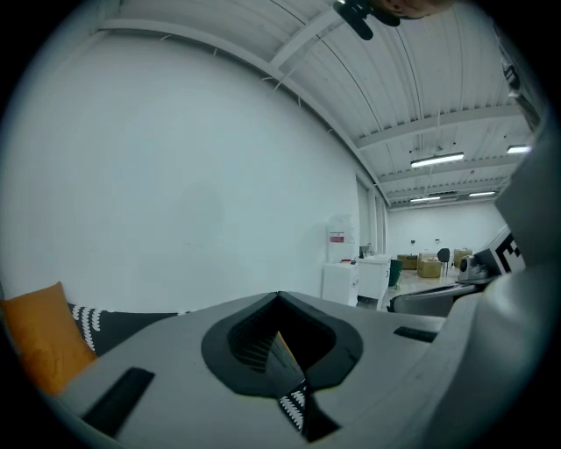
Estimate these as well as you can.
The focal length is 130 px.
Input: Which is more close to camera, the surface at (368, 247) or the surface at (383, 259)?
Output: surface at (383, 259)
Input: depth of the surface at (302, 267)
Report lengths in m. Round it. Just the number.
Output: 1.1
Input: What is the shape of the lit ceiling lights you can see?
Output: Long, thin rectangles
Input: I'm trying to figure out if the surface at (358, 119) or the white cabinet at (345, 280) is closer to the camera. Which?
Output: white cabinet at (345, 280)
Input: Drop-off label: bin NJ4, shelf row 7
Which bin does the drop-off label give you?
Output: Bin NJ4
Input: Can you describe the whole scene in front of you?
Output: A wide fisheye view shows a large white room with a tall blank wall and a ribbed ceiling with beams and lit strip lights. An orange cushion sits at the lower left, and a grey surface with a dark recessed opening fills the bottom of the view. White cabinets stand by the wall, with boxes and a chair farther back.
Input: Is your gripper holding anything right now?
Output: No object can be clearly seen held in the gripper.
